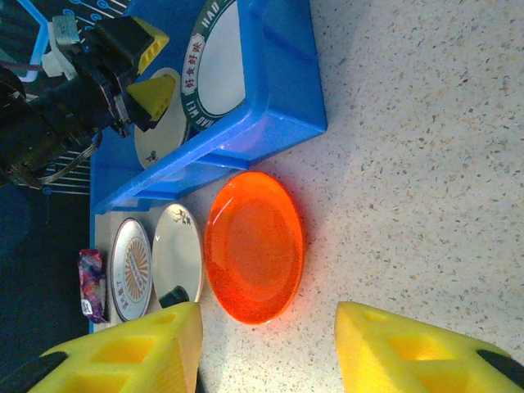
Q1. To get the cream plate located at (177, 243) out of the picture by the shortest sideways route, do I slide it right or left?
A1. Left

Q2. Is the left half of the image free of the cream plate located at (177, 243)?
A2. No

